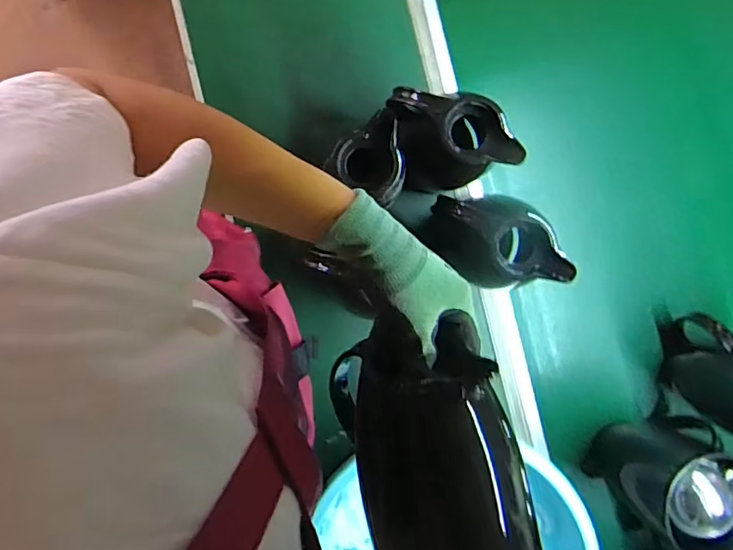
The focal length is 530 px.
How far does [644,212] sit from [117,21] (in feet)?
4.188

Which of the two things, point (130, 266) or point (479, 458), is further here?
point (479, 458)

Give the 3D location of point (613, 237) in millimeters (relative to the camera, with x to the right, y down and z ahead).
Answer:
(401, -70, 925)

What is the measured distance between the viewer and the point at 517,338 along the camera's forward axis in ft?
2.718

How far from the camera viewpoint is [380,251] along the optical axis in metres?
0.372

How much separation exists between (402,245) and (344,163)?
0.798 feet

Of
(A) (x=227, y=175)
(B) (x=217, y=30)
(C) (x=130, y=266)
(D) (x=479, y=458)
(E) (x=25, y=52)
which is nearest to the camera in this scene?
(C) (x=130, y=266)

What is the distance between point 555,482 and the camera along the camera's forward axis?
0.735 m

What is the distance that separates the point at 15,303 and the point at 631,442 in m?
0.832

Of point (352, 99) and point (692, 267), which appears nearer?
point (352, 99)

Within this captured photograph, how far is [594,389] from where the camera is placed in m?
0.880

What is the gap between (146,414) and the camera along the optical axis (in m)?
0.189

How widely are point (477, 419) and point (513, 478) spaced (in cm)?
5.7

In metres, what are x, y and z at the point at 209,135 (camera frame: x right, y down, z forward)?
(-0.105, -0.094, 0.338)

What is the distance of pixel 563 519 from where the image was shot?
0.751 m

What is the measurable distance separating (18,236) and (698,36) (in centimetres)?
103.2

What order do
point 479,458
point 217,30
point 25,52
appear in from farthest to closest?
1. point 25,52
2. point 217,30
3. point 479,458

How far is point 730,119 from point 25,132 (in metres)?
0.984

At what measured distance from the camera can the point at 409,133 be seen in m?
0.661

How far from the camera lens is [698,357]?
83.5 cm

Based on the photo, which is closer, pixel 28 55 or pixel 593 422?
pixel 593 422

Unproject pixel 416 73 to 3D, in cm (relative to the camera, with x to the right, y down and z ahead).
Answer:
(7.2, -30.3, 77.3)

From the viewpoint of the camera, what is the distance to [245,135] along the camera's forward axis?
34.8 centimetres
